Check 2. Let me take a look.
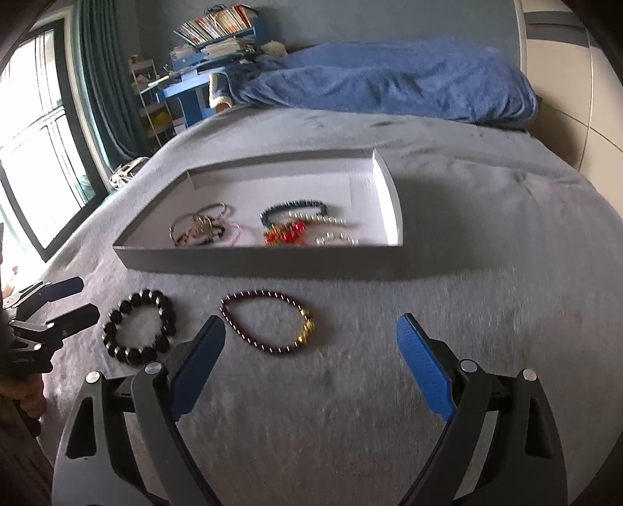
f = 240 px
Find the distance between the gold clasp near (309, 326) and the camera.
about 152 mm
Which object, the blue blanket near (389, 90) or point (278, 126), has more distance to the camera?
the blue blanket near (389, 90)
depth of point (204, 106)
about 1612 mm
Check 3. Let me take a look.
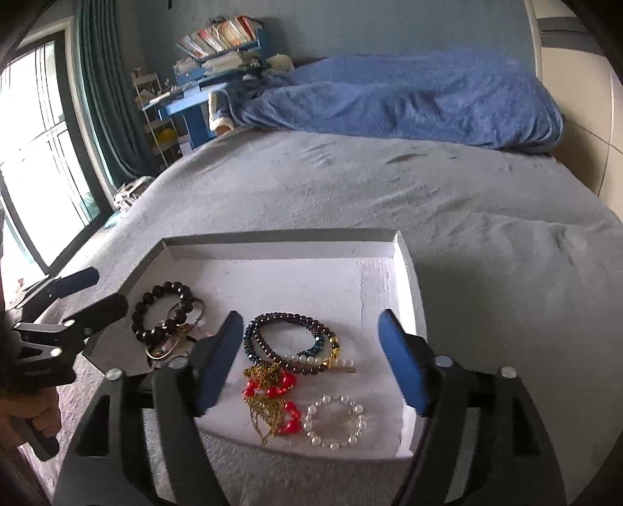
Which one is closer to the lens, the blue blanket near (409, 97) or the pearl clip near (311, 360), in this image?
the pearl clip
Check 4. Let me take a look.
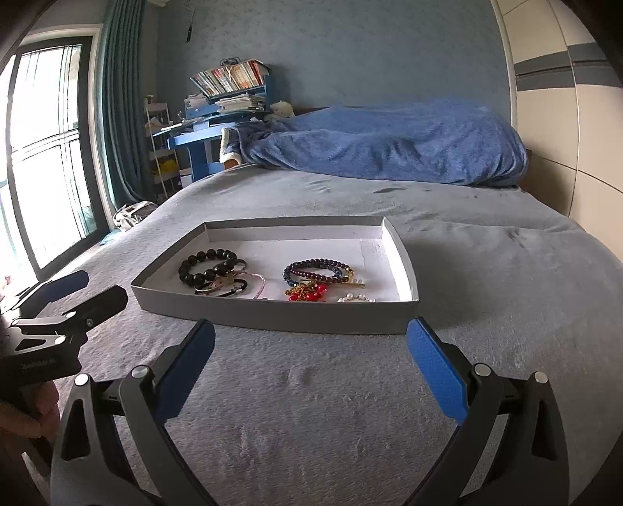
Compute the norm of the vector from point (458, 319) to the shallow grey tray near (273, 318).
about 172 mm
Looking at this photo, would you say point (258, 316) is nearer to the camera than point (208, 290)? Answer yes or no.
yes
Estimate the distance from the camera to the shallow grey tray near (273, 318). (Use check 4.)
about 192 mm
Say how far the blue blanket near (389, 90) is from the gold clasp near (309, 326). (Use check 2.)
about 896 mm
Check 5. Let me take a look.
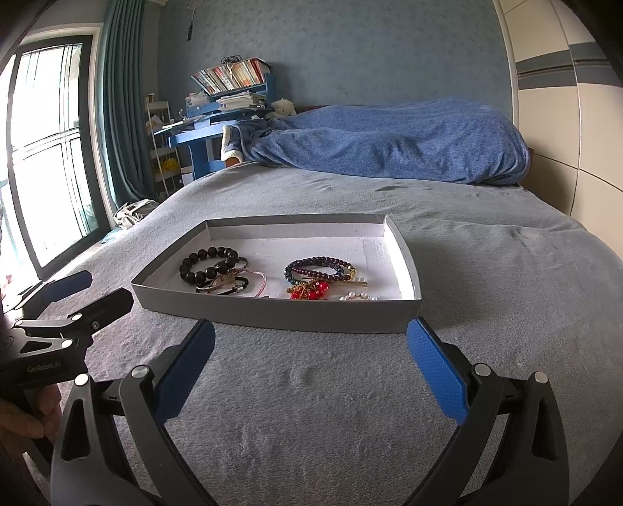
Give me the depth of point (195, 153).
about 1689 mm
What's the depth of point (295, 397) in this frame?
about 142 mm
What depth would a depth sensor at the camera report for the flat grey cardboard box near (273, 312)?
about 188 mm
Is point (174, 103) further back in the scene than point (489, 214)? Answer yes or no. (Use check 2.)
yes
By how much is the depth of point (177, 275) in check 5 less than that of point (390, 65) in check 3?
407 mm
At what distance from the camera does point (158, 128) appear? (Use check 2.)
about 1607 mm
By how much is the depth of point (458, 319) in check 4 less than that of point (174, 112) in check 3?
1028 mm
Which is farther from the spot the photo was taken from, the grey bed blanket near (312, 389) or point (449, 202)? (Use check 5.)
point (449, 202)
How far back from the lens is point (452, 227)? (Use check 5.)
about 380 mm
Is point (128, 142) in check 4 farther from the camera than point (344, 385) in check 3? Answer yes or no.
yes
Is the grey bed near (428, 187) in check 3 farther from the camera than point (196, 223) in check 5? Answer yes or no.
no
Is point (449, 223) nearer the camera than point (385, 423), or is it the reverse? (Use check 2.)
point (385, 423)
